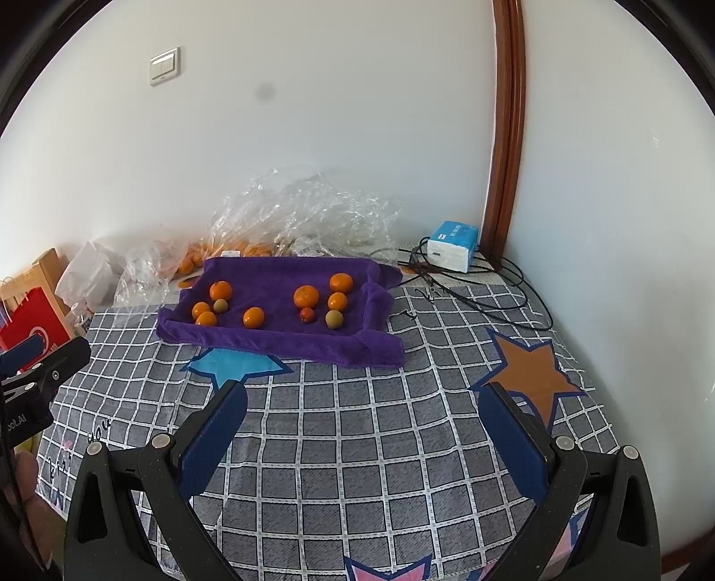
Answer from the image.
**Question:** Can you tell me if the blue-white box @ (452, 245) is right or left of the larger orange @ (306, 295) in this shot? Answer in JSON.
**Answer:** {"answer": "right"}

**Question:** Considering only width, is the blue-white box @ (452, 245) narrow enough to pass between fingers opened to 8 cm? Answer in JSON.
**Answer:** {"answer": false}

